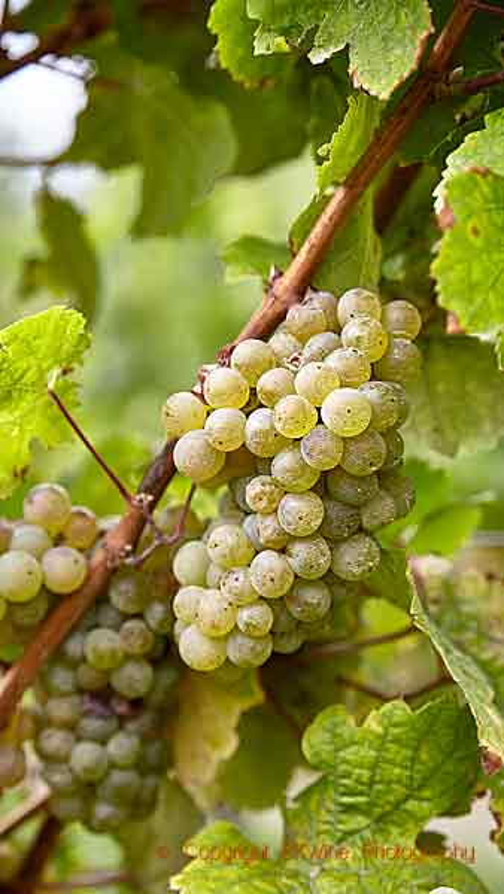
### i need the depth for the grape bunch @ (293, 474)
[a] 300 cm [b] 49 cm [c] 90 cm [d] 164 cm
b

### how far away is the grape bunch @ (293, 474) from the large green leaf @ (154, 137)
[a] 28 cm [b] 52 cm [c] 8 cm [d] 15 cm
a

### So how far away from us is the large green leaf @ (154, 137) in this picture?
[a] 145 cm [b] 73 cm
b

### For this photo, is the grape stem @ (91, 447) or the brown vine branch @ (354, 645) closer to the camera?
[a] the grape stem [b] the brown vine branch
a

